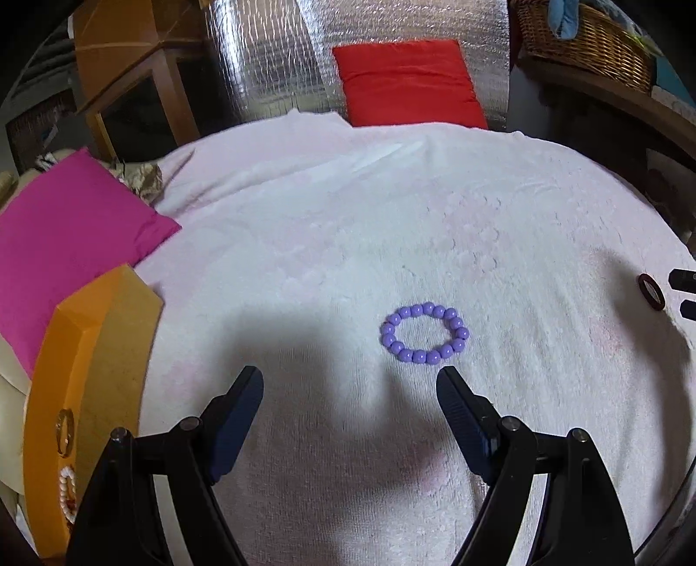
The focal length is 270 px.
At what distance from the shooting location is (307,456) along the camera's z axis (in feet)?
0.444

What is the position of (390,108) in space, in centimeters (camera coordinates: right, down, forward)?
(11.4, -49.9, 56.5)

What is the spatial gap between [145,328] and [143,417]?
3.35 inches

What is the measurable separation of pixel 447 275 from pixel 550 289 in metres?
0.095

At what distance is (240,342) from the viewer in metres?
0.195

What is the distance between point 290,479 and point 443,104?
81.6cm

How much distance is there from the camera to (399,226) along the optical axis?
256 mm

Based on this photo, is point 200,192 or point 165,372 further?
point 200,192

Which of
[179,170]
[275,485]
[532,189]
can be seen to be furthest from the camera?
[179,170]

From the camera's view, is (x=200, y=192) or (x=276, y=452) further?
(x=200, y=192)

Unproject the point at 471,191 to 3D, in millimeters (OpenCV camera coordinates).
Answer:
(151, -132, 283)

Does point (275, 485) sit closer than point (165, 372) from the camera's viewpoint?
Yes

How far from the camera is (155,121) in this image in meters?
0.533

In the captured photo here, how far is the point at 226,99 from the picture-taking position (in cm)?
68.7

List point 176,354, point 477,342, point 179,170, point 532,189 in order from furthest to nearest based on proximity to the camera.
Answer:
point 179,170 > point 532,189 > point 176,354 > point 477,342

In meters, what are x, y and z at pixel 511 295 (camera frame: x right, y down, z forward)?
(0.128, -0.003, 0.181)

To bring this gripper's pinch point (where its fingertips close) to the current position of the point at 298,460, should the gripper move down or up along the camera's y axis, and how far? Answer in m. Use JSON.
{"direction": "down", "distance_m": 0.059}

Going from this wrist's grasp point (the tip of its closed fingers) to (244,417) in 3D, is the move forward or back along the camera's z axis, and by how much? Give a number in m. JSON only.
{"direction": "back", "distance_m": 0.043}

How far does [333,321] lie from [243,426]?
0.118m

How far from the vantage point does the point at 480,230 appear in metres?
0.234

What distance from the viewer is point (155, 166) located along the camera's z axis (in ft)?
1.216

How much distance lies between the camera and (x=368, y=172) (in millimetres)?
355

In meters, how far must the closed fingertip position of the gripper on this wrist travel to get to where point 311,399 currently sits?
0.046

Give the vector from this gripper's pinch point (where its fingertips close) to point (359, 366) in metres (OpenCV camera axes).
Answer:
(0.008, 0.009, 0.040)

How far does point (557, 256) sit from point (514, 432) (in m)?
0.216

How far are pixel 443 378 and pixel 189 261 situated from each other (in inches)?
12.15

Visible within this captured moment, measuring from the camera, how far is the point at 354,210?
287mm
